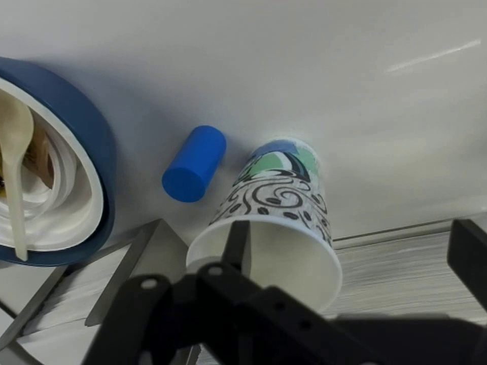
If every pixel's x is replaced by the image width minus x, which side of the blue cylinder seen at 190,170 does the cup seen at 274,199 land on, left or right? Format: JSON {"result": "left"}
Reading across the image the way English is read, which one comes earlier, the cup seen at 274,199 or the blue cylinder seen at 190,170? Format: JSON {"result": "the blue cylinder"}
